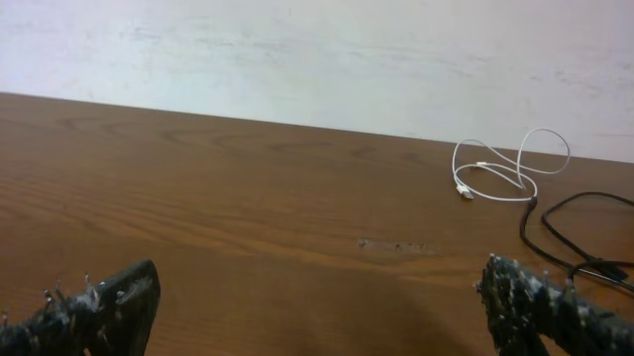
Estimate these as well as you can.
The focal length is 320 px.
Query: How much distance separates the camera from the white wall at 317,49 in metres? Roughly is fine. Just the number.
Result: 0.56
Query: Please determine how far apart the white wall at 317,49 and the spot at 47,239 are. Measure in metres. Roughly is fine. Just the number.
Result: 0.46
Query: Quick one: the spot at 509,268 nearer the lens than the spot at 27,306? True or false?
Result: true
Query: Tell me if the spot at 255,129 is nearer to the camera than 0.3 m. True or false?
Result: false
